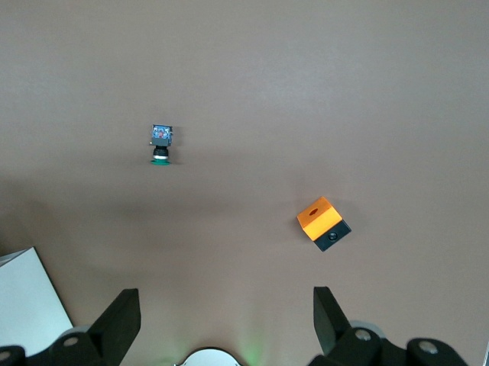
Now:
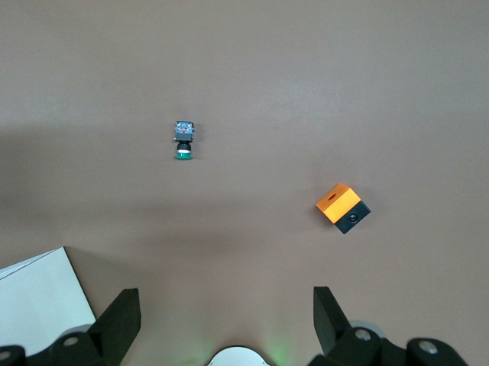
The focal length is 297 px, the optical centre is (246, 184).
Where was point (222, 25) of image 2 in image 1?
[206, 19]
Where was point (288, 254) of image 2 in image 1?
[266, 263]
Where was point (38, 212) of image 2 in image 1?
[5, 211]
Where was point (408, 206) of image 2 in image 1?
[390, 222]
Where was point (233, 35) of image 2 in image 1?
[217, 31]
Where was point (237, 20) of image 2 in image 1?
[222, 15]
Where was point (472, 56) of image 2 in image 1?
[472, 70]
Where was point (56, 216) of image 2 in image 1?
[25, 215]
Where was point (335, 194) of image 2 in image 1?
[316, 209]
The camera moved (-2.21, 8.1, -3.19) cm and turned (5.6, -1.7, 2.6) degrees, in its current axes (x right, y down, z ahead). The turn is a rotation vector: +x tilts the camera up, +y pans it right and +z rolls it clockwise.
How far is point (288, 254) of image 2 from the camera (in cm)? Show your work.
Same point in image 1: (266, 263)
Lens distortion: small
With the camera's turn undone = (266, 263) rotated by (-5.6, 1.7, -2.6) degrees = (280, 294)
Disparity in y = 294 - 254 = 40 px
Pixels from centre = 294 - 184 = 110 px
Depth = (focal length * move down - pixels from centre * move ahead) / disparity = (297 * 8.1 - 110 * (-3.19)) / 40 = (2405.7 - (-350.9)) / 40 = 2756.6 / 40 = 68.9 cm
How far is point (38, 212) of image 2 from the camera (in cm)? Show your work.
Same point in image 1: (5, 211)
Lens distortion: small
With the camera's turn undone = (5, 211) rotated by (-5.6, 1.7, -2.6) degrees = (18, 250)
Disparity in y = 250 - 212 = 38 px
Pixels from centre = 250 - 184 = 66 px
Depth = (focal length * move down - pixels from centre * move ahead) / disparity = (297 * 8.1 - 66 * (-3.19)) / 38 = (2405.7 - (-210.54)) / 38 = 2616.24 / 38 = 68.8 cm
